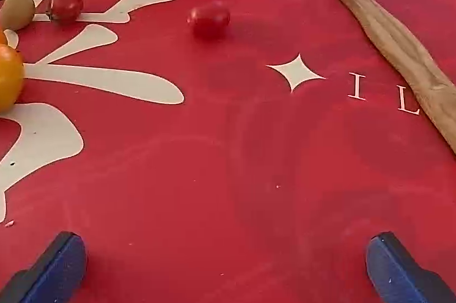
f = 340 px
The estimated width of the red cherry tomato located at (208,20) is two centimetres.
